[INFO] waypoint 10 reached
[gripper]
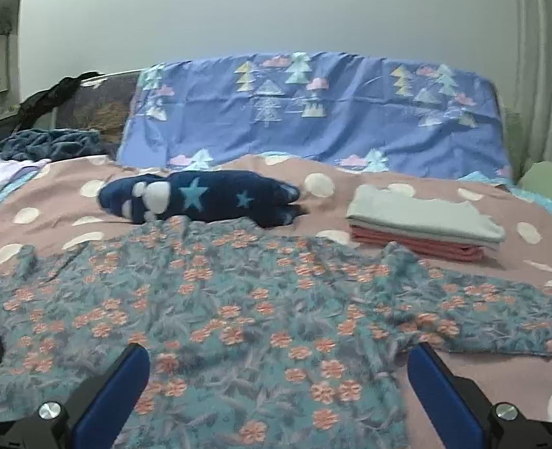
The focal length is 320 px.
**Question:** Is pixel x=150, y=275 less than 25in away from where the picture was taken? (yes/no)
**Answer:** yes

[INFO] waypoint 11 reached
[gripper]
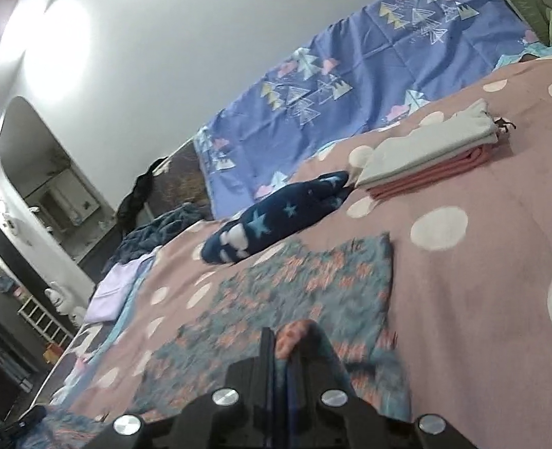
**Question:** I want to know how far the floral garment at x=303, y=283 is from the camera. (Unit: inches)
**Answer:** 16.4in

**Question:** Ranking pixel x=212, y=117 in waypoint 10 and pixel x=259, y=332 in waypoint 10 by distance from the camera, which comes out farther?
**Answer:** pixel x=212, y=117 in waypoint 10

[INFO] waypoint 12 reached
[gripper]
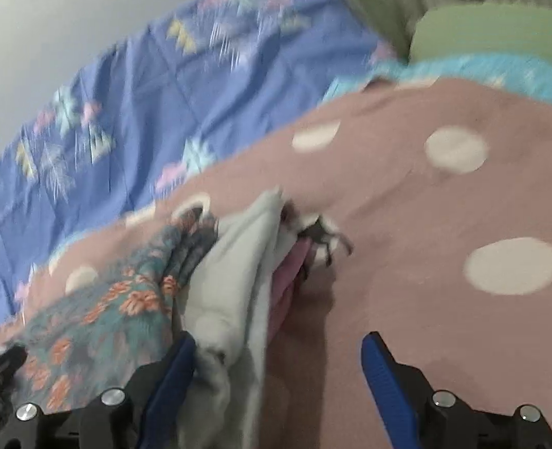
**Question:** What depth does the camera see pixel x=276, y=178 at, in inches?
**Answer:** 14.5in

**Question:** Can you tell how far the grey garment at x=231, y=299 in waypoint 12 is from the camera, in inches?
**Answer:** 5.0in

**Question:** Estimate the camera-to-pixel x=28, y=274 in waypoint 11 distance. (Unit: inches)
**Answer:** 126.7in

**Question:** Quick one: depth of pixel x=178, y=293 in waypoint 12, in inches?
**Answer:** 5.6in

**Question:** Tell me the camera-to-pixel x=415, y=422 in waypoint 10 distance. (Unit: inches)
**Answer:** 7.1in

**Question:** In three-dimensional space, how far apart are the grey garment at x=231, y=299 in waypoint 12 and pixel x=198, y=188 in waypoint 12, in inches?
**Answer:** 13.9in

